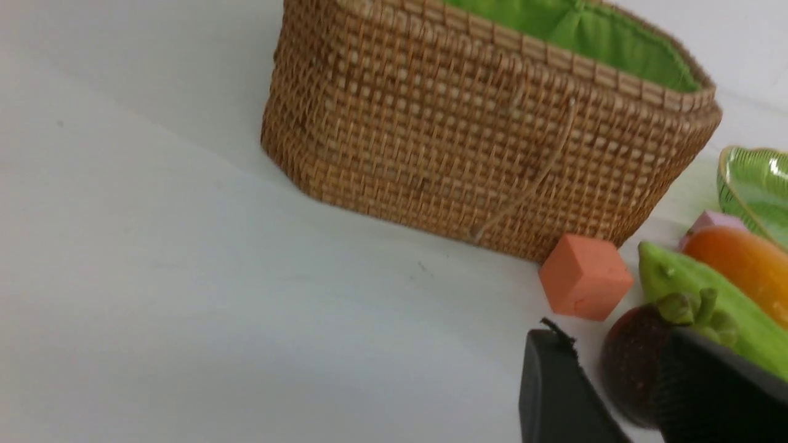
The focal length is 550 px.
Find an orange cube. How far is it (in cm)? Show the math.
Position in the image: (586, 279)
Endpoints: (561, 314), (609, 242)
Span in pixels = √((609 - 561)² + (314 - 242)²) = 87 px
Actual span ≈ 5.2 cm
Depth = focal length · actual span / span in pixels = 550 · 5.2 / 87 = 32.9 cm
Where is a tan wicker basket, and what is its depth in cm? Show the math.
Position in the image: (447, 127)
Endpoints: (270, 95), (687, 164)
Span in pixels = √((687 - 270)² + (164 - 95)²) = 423 px
Actual span ≈ 25.1 cm
Depth = focal length · actual span / span in pixels = 550 · 25.1 / 423 = 32.6 cm
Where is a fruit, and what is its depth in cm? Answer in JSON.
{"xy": [740, 254], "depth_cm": 36.5}
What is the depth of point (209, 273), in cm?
26.8
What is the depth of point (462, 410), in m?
0.265
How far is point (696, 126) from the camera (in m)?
0.303
